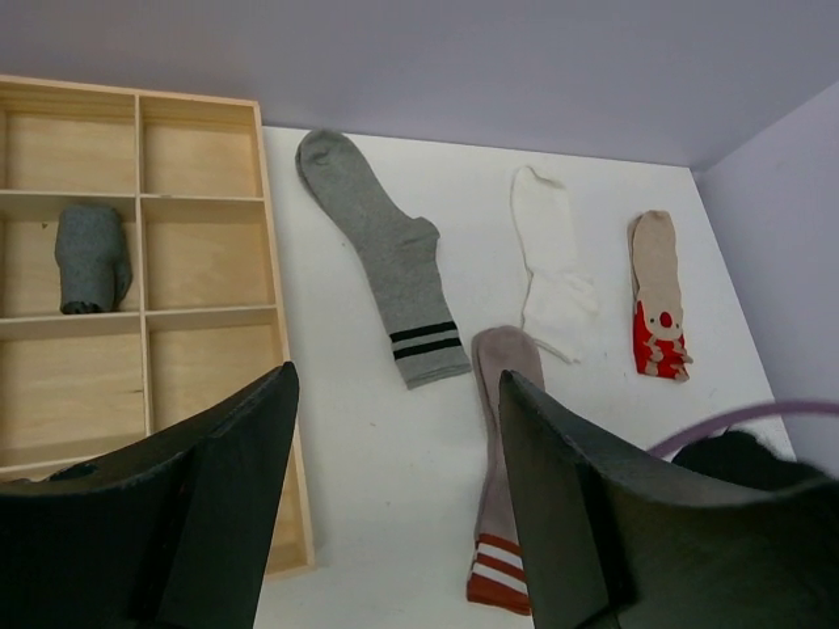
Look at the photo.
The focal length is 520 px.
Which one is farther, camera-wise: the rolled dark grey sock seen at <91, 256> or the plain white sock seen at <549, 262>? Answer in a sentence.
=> Seen from the camera, of the rolled dark grey sock seen at <91, 256> and the plain white sock seen at <549, 262> the further one is the plain white sock.
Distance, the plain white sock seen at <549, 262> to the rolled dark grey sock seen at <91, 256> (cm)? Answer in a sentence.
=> Measured in 3D, the distance from the plain white sock seen at <549, 262> to the rolled dark grey sock seen at <91, 256> is 49.3 centimeters.
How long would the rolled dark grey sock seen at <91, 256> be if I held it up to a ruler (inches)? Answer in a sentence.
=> Taking its longest dimension, the rolled dark grey sock seen at <91, 256> measures about 3.6 inches.
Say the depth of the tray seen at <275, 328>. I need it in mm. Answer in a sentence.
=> Seen from the camera, the tray seen at <275, 328> lies at a depth of 471 millimeters.
